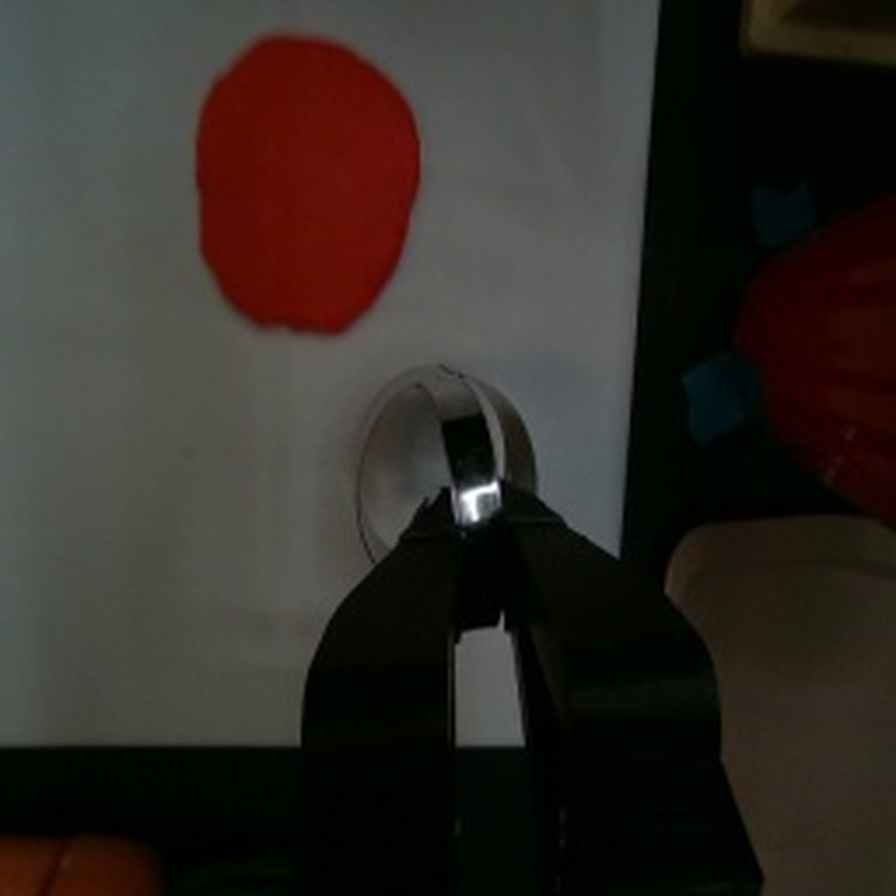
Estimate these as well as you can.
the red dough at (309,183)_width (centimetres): 8.0
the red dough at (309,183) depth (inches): 7.8
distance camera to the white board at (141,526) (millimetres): 210
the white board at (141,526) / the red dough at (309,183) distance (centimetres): 11.8
